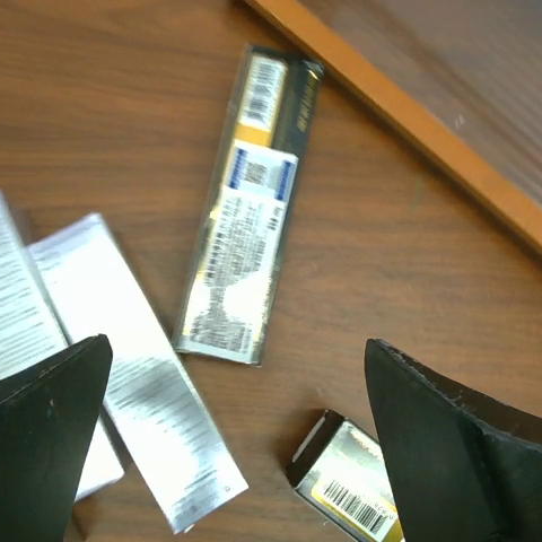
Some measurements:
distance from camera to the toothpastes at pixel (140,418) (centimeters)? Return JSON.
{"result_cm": 22.5}
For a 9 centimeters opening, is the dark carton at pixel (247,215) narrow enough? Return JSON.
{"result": true}
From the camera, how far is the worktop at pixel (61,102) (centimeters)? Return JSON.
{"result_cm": 28.7}
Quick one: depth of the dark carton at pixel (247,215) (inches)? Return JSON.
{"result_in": 9.6}
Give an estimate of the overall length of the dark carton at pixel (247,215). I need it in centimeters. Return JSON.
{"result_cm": 17.9}
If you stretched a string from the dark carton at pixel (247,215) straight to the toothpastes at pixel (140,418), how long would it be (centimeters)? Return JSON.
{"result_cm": 12.1}
